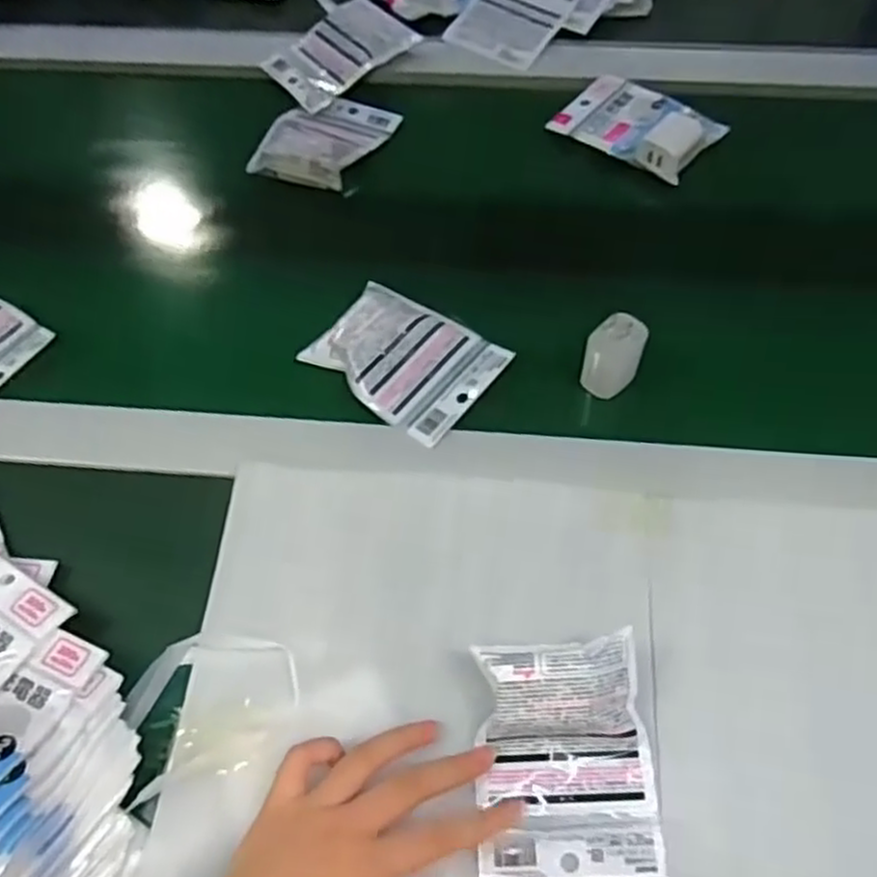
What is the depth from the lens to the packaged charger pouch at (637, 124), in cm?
67.4
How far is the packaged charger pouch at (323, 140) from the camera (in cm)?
68.7
